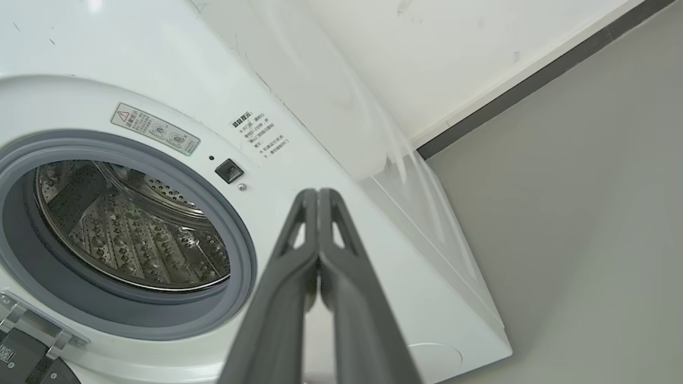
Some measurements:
far object the spot at pixel (625, 284) vs the spot at pixel (614, 180): spot at pixel (614, 180)
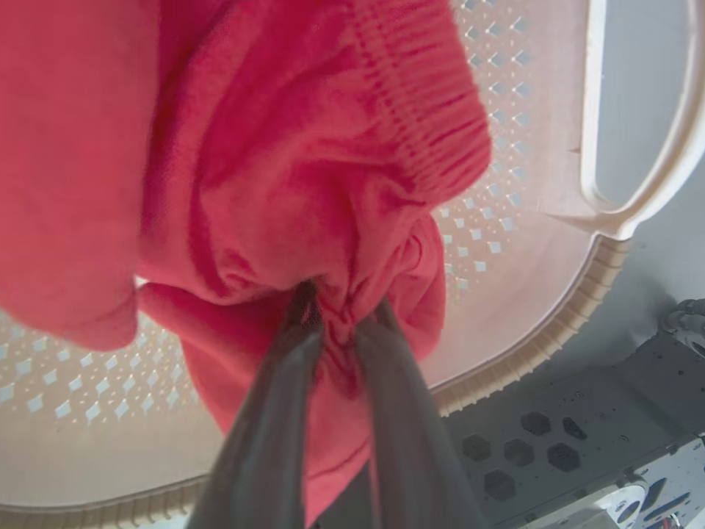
far object the spot at pixel (703, 70) vs the spot at pixel (631, 405): spot at pixel (631, 405)
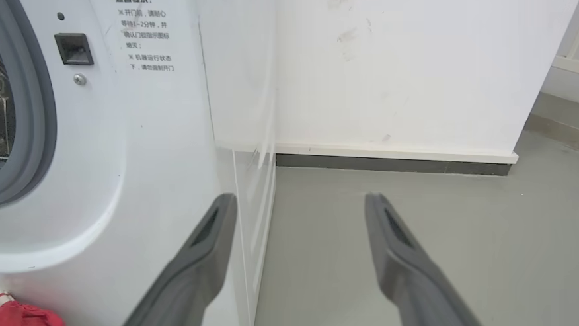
far object the spot at pixel (179, 49) vs the spot at pixel (485, 73): spot at pixel (485, 73)
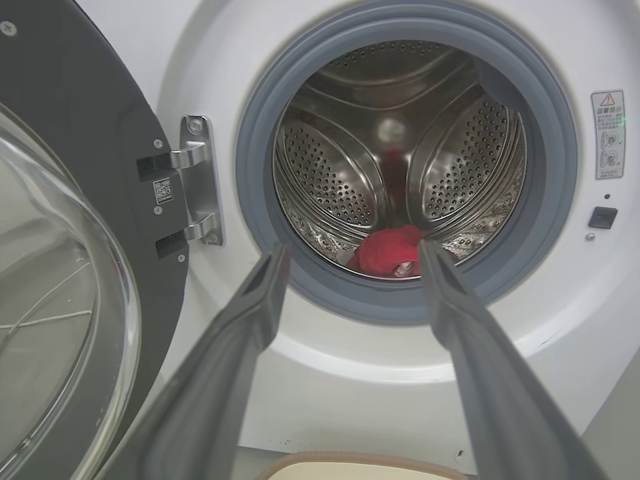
far object the spot at pixel (159, 148) vs the spot at pixel (411, 279): spot at pixel (411, 279)
